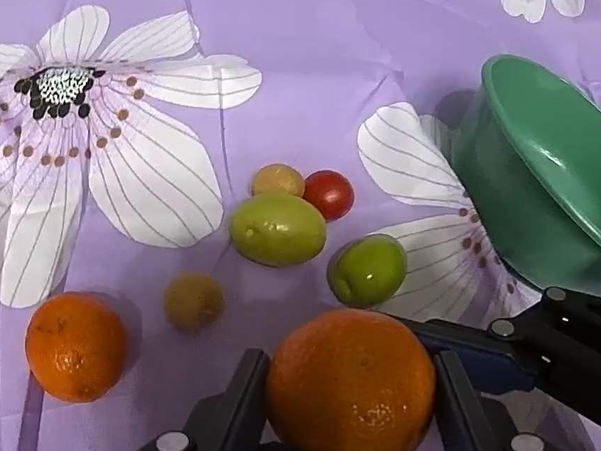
(1) From the camera's view, to reach the green bowl at [569, 204], which way must the purple flowered cloth at [77, 10] travel horizontally?
Solution: right
(2) Can you confirm whether the green fruit at [277, 229] is narrower than 10 cm? (yes/no)
Solution: yes
(3) Answer right or left: where is the red tomato at [327, 191] relative to the green bowl at [569, 204] in the photo?
Solution: left
(4) in the frame, does the purple flowered cloth at [77, 10] sit left or right of the green fruit at [277, 229]?
Solution: left
(5) Toward the green bowl at [569, 204] in the image: is the purple flowered cloth at [77, 10] moved up or down?
Solution: down
